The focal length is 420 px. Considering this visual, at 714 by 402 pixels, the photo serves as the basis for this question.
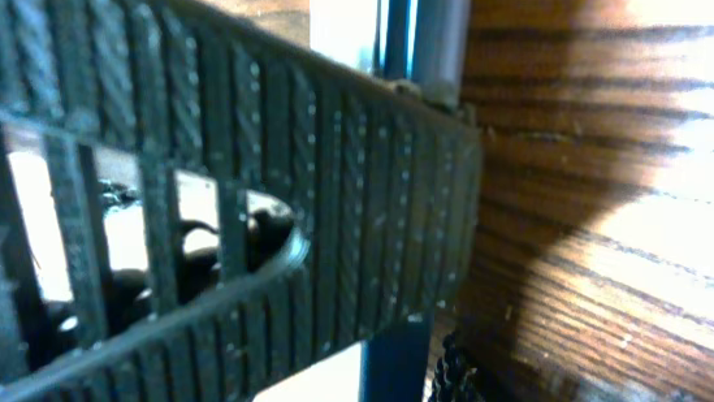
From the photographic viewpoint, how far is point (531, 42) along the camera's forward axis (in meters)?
0.072

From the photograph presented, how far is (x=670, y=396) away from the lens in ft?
0.213

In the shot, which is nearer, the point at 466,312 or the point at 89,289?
the point at 89,289

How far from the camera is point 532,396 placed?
0.277 ft

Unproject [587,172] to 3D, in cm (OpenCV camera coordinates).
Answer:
(3.7, -0.5, 6.9)

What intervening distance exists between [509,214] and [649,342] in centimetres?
3.0

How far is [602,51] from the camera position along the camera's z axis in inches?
2.52

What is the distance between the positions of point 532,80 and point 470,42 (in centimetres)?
1.5

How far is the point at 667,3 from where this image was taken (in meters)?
0.057

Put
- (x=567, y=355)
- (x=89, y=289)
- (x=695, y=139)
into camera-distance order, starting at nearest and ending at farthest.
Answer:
(x=89, y=289) → (x=695, y=139) → (x=567, y=355)

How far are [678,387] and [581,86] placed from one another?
0.158 ft

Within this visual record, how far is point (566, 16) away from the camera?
67 mm

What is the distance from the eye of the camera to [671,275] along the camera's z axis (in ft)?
0.203

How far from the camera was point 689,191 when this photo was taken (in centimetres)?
5.8

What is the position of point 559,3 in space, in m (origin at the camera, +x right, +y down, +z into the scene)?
(0.032, -0.031, 0.067)

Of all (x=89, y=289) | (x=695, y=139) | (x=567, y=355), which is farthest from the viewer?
(x=567, y=355)

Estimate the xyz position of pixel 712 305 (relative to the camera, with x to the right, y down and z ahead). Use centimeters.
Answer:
(4.9, 1.4, 5.9)

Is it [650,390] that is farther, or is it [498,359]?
[498,359]

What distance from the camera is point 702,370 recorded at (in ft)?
0.201

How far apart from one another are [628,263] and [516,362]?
0.105 ft

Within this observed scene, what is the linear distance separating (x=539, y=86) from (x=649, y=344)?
0.045 m

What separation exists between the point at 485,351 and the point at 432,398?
0.017m

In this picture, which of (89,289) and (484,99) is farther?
(484,99)
